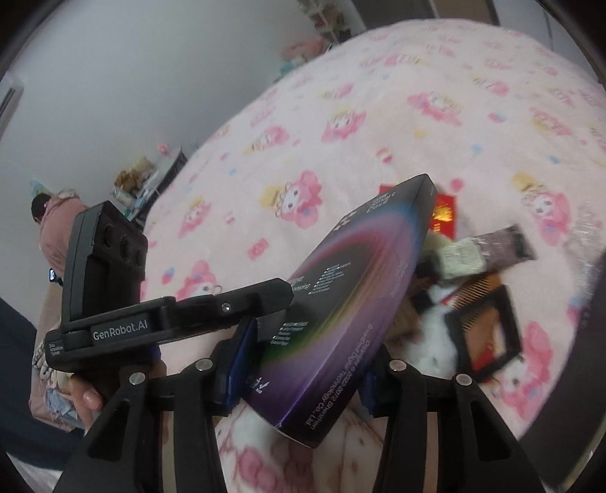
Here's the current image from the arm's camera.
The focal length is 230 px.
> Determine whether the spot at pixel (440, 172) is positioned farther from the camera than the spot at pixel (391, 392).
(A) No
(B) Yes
(B)
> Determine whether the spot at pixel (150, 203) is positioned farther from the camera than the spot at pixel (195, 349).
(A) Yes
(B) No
(A)
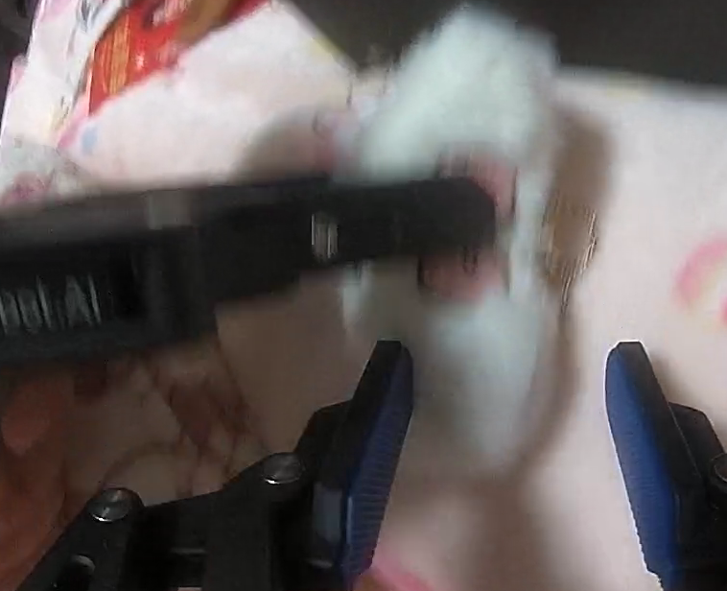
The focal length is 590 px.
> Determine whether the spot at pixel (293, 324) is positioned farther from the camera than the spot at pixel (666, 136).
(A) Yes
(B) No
(A)
